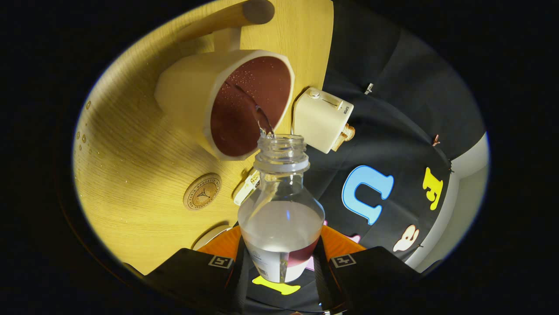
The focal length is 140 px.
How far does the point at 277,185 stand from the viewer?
88 millimetres

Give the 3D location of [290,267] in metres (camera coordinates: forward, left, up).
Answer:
(0.092, -0.007, -0.102)

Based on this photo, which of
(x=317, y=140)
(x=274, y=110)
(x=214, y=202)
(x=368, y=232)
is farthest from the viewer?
(x=368, y=232)

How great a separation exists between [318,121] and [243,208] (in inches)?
13.75

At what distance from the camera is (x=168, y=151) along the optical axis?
0.421 feet

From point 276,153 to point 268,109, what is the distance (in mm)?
52

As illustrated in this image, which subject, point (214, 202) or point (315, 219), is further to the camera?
point (214, 202)

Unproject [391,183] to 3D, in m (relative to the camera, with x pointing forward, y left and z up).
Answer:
(0.650, -0.629, -0.131)

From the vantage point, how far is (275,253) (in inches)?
3.19

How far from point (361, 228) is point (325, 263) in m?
0.713

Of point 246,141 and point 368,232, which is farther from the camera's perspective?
point 368,232

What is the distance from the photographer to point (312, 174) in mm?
688

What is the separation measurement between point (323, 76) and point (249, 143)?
56.3 cm

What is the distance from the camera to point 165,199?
149 millimetres

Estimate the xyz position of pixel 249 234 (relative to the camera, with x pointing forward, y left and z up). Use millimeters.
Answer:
(84, 23, -55)

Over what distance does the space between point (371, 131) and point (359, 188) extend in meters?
0.420

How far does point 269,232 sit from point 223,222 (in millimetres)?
366

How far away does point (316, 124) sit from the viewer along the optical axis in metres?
0.389

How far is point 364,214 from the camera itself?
0.612 meters

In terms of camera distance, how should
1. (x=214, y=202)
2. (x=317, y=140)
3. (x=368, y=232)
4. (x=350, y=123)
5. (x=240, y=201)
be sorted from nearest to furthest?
(x=214, y=202) < (x=240, y=201) < (x=317, y=140) < (x=368, y=232) < (x=350, y=123)

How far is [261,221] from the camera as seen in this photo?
8.3 cm

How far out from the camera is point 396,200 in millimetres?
616
